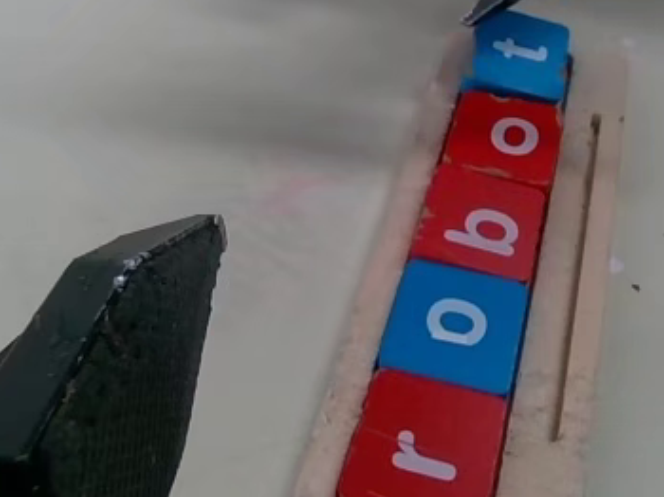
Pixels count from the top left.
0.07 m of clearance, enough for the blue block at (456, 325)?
Yes
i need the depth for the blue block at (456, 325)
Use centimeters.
16.4 cm or so.
